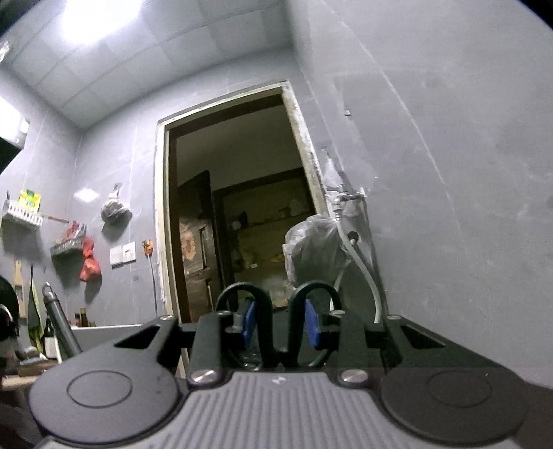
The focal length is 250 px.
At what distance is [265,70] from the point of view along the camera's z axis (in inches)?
48.96

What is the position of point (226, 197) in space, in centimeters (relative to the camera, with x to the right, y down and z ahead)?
(-52.9, -41.6, 250.4)

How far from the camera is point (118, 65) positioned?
41.39 inches

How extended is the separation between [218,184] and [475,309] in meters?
2.372

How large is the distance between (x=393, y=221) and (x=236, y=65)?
1355mm

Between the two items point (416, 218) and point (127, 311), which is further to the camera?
point (127, 311)

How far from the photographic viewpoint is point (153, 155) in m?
1.201

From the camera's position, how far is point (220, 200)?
2.386m

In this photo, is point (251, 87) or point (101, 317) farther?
point (251, 87)

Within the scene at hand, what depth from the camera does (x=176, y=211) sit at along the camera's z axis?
1231 mm

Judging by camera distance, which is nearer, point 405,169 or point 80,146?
point 405,169

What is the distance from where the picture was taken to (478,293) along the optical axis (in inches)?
10.48

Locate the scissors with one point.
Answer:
[280,352]

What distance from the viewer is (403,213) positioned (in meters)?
0.514

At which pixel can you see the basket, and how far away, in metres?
(68, 247), 1.032 metres

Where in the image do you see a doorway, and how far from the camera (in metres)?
[242,207], 2.436 metres

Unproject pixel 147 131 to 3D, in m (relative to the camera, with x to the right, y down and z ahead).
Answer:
(-0.774, -0.624, 1.256)

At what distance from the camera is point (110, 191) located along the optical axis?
46.68 inches

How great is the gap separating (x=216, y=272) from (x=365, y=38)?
1.683 m

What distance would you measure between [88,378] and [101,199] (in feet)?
4.992
